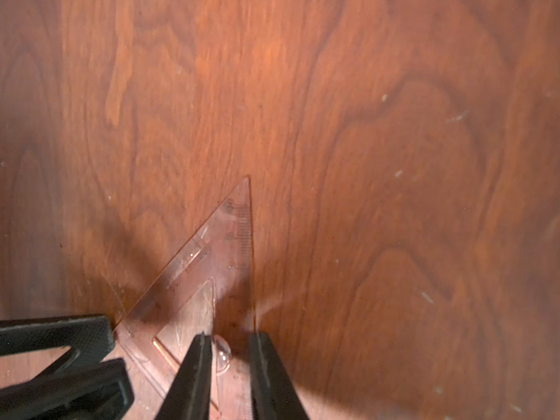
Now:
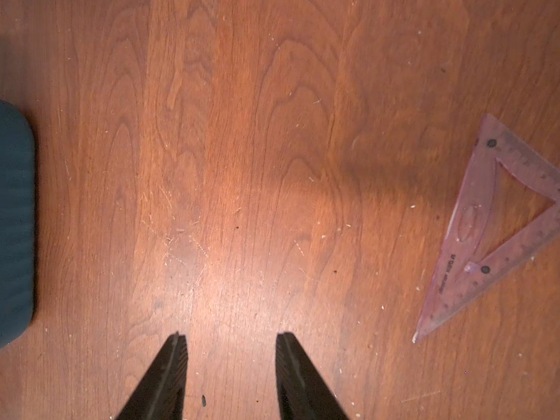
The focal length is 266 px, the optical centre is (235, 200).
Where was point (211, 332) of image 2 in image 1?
out of view
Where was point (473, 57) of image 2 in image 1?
out of view
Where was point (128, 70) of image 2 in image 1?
[29, 49]
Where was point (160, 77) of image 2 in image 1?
[89, 64]
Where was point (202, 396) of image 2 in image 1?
out of view
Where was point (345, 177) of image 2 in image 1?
[514, 307]
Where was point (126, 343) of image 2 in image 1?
out of view
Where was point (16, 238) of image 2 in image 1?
out of view
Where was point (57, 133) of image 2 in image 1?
out of view
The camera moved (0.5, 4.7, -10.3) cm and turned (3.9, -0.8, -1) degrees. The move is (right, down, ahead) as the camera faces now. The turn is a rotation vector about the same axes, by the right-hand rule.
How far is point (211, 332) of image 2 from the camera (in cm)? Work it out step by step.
In image 1: out of view, so can't triangulate
Depth ≈ 21.1 cm
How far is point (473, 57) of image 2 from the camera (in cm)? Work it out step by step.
In image 1: out of view, so can't triangulate
Depth ≈ 14.9 cm
